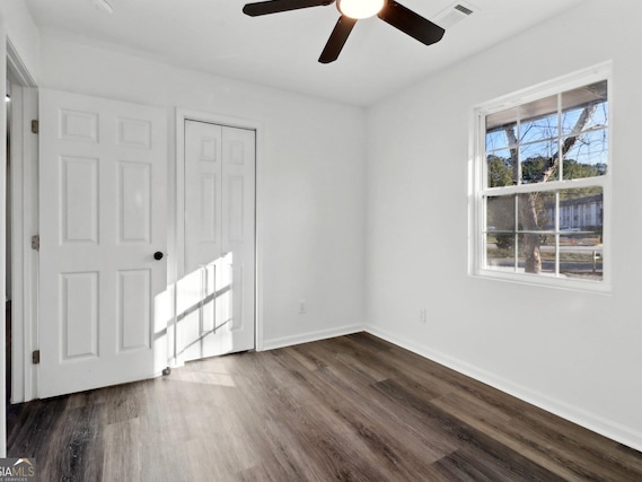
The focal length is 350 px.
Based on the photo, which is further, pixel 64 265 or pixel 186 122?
pixel 186 122

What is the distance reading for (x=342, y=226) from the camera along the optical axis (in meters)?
3.92

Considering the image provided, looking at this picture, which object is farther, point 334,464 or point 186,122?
point 186,122

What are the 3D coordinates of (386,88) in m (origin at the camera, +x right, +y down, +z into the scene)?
(0.65, -1.50, 3.46)

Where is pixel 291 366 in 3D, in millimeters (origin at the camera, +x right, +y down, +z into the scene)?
(-253, 1081, 3038)

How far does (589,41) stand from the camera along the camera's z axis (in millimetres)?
2105

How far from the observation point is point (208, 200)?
315 centimetres

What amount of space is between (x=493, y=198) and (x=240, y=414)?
247 cm

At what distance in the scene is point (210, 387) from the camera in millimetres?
2646

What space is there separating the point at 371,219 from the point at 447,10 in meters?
2.15

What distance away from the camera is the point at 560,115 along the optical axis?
7.80ft

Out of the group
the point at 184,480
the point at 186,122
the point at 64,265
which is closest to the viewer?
the point at 184,480

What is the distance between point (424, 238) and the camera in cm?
328

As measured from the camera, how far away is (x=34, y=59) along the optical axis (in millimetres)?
2381

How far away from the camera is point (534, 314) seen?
243 centimetres

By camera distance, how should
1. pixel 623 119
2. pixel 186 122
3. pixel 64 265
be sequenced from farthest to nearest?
pixel 186 122, pixel 64 265, pixel 623 119

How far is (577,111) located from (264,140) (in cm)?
250

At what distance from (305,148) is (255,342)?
79.3 inches

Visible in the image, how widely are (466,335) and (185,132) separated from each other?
293cm

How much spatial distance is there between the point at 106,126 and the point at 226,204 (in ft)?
3.54

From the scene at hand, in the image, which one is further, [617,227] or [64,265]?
[64,265]

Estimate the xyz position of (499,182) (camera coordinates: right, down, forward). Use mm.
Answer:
(1422, -468, 2787)

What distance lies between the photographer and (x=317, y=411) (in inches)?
90.7
